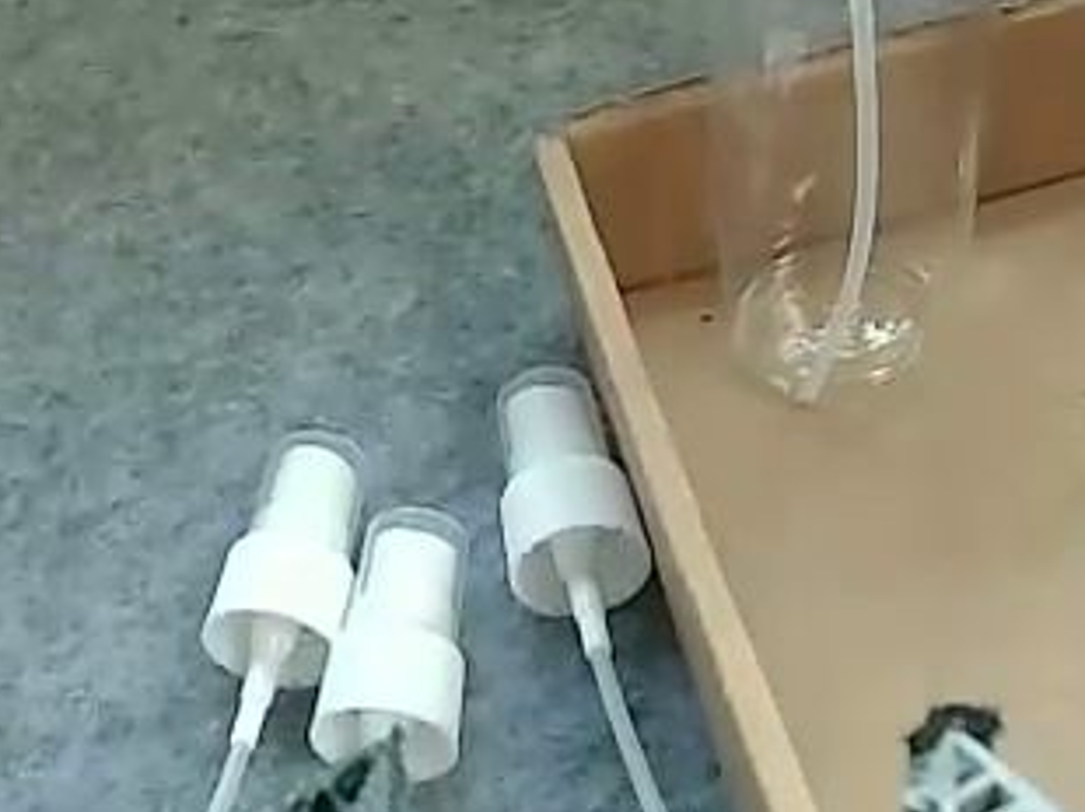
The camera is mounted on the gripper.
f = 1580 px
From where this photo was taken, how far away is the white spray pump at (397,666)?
24.0 centimetres
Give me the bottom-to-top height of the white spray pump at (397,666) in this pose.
2.0 centimetres
